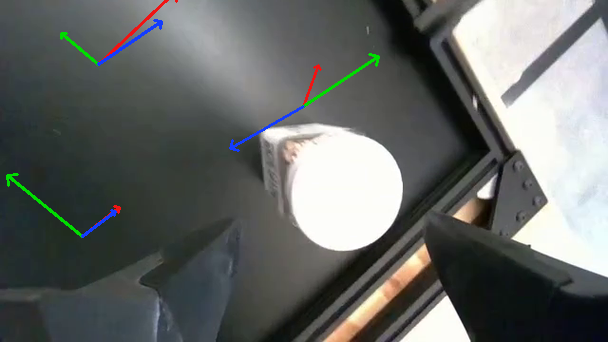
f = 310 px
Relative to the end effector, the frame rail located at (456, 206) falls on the right.
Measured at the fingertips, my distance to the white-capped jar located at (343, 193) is 1.4 cm.
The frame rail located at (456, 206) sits 24.4 cm from the camera.
